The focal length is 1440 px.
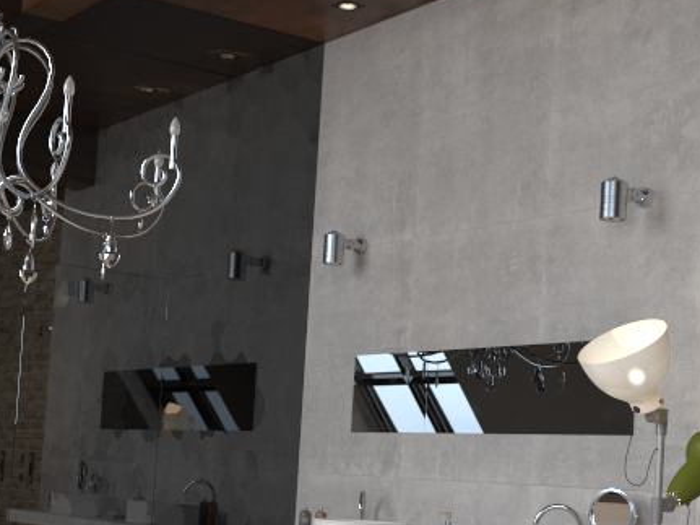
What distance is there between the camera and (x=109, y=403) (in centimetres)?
680

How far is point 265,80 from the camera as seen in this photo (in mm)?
7500

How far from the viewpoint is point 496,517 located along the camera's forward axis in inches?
242

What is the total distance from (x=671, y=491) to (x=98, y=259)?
3464 mm

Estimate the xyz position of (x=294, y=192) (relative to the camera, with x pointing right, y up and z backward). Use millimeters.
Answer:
(-290, 359, -7545)

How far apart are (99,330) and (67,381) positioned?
0.30m

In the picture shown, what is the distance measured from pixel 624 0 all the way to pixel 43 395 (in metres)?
3.08

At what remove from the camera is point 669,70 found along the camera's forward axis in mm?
5736

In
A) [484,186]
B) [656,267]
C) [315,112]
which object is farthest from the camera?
[315,112]

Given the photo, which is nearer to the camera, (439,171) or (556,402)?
(556,402)

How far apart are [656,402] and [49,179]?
354cm

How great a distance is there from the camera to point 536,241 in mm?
6196

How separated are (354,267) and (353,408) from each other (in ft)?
2.33

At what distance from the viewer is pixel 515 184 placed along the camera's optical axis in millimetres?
6358

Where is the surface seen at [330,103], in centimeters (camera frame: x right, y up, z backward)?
(-11, 82, -762)

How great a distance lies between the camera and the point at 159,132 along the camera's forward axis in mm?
7102

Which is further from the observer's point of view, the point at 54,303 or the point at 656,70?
the point at 54,303

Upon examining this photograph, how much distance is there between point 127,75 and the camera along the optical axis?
7.03 metres

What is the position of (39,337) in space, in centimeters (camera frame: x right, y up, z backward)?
(-144, -34, -662)

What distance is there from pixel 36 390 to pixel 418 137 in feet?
7.10

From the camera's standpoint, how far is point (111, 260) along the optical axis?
16.8 ft

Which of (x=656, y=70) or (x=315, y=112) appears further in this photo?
(x=315, y=112)

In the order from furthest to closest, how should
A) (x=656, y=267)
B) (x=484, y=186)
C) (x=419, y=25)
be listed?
(x=419, y=25) > (x=484, y=186) > (x=656, y=267)
